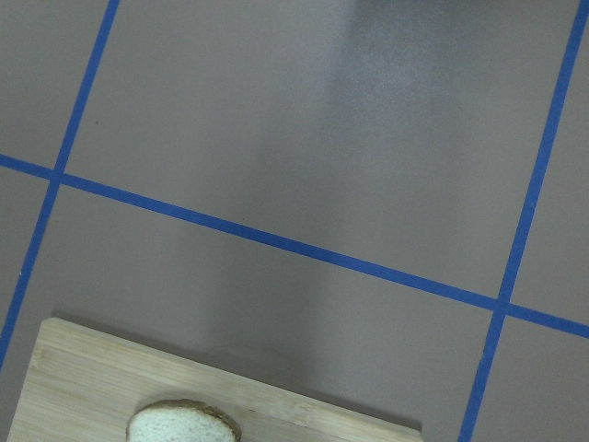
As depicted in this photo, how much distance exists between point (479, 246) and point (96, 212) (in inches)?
13.15

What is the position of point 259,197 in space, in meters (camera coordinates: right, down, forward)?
(-0.031, -0.019, 0.371)

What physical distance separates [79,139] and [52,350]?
18.5cm

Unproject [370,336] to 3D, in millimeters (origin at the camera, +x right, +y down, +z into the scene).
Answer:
(63, 98, 358)

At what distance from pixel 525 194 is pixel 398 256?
0.384 ft

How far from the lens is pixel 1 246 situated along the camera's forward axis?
0.385 metres

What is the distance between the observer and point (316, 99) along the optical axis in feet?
1.220

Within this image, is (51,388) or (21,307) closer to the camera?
(51,388)

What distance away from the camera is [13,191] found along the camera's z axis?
0.387 meters

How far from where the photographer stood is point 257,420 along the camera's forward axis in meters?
0.345

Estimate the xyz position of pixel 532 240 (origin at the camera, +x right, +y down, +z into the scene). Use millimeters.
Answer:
(196, 18, 352)

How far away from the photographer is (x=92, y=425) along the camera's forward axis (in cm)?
35.2

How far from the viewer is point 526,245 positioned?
35.3 centimetres

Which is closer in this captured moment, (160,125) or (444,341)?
(444,341)

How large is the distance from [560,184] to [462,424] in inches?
8.41

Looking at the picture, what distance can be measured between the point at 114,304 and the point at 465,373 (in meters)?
0.304

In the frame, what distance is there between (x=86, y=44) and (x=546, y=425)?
0.516 meters

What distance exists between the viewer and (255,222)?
1.213ft

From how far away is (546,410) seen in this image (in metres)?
0.344

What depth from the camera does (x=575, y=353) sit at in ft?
1.133
